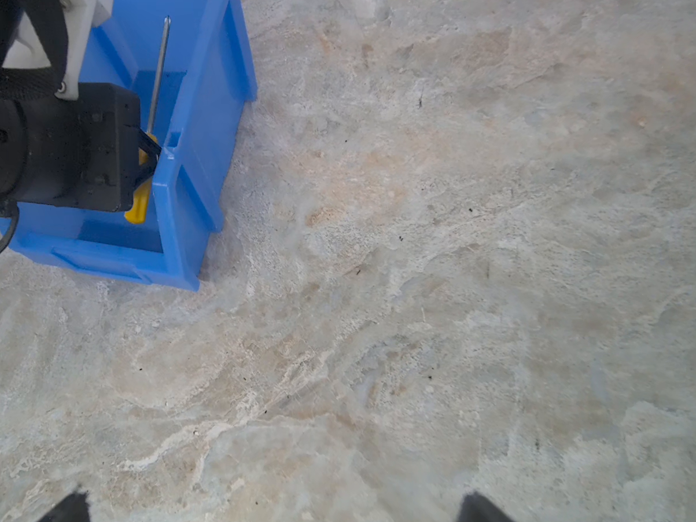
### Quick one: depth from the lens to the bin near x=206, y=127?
Around 292 mm.

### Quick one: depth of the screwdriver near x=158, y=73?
Around 337 mm.

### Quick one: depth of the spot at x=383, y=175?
Around 358 mm.

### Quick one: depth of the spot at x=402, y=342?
Around 305 mm.

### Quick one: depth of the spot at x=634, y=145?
Around 373 mm.

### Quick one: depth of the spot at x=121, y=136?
Around 203 mm.

